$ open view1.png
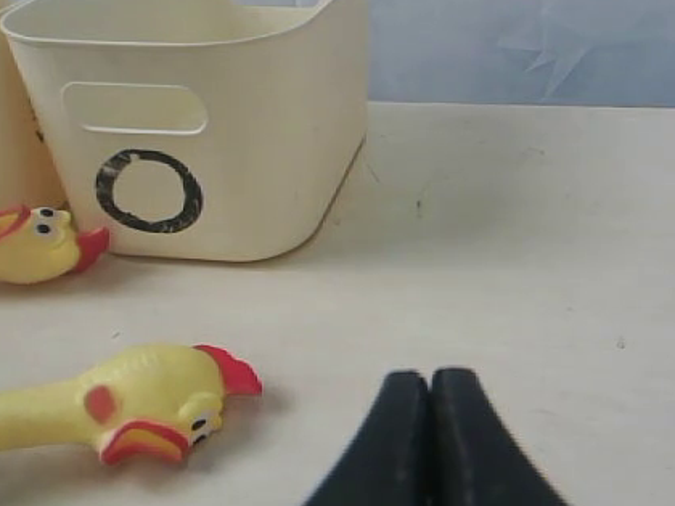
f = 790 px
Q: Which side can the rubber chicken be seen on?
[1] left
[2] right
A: 1
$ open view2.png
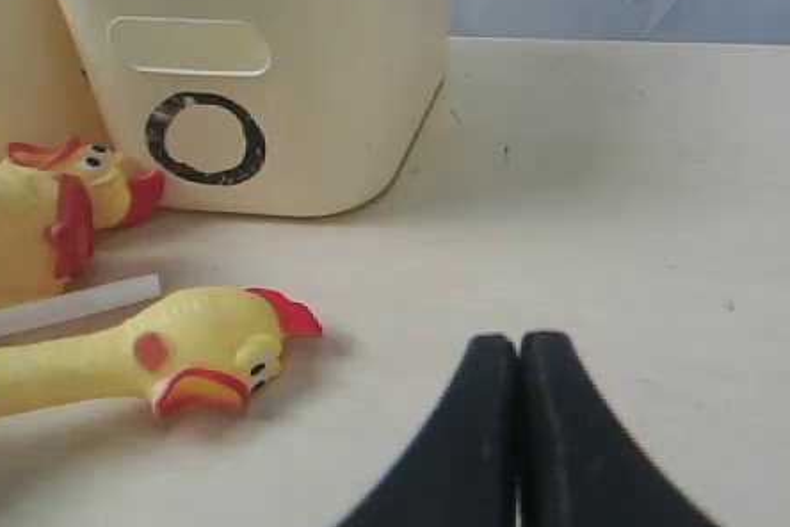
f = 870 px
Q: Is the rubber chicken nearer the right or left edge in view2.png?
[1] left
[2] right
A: 1
